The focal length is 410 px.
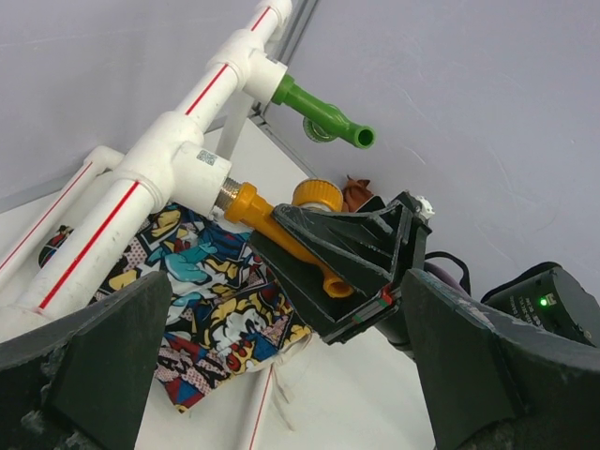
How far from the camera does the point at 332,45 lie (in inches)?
32.20

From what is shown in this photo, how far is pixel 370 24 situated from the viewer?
75.6cm

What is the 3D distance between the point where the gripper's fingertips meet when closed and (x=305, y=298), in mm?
118

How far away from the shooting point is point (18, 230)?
0.56 metres

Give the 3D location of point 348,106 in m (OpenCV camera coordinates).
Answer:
(0.101, -0.250, 0.858)

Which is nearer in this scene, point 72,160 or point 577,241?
point 72,160

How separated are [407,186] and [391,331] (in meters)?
0.62

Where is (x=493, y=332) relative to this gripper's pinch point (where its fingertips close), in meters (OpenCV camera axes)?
(0.047, 0.004, -0.062)

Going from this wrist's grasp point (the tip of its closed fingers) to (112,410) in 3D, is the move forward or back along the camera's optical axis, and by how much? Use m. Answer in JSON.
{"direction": "back", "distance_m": 0.050}

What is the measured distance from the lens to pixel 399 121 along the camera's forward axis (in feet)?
2.65

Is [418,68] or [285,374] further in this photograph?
[418,68]

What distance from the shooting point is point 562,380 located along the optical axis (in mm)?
63

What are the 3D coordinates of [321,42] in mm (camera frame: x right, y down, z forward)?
(43, -372, 827)

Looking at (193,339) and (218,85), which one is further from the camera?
(193,339)

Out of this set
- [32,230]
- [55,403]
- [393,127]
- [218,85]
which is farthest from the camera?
[393,127]

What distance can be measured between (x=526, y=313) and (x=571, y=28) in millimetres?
541

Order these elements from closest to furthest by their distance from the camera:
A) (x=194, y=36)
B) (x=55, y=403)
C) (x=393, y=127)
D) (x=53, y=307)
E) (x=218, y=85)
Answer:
1. (x=55, y=403)
2. (x=53, y=307)
3. (x=218, y=85)
4. (x=194, y=36)
5. (x=393, y=127)

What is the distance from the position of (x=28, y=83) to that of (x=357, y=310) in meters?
0.50

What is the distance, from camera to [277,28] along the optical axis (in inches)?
16.17

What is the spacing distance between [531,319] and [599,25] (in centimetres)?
54.1

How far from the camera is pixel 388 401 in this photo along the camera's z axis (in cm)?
65.9

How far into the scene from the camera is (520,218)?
754 mm

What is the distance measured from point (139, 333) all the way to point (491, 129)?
2.419ft

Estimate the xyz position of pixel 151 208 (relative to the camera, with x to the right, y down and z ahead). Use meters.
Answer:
(-0.084, -0.009, 0.226)

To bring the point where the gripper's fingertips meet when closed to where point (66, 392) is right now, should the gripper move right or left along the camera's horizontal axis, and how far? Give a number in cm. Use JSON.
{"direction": "left", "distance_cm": 4.1}

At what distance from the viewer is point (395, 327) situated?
0.28m

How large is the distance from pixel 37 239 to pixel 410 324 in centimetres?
56.1
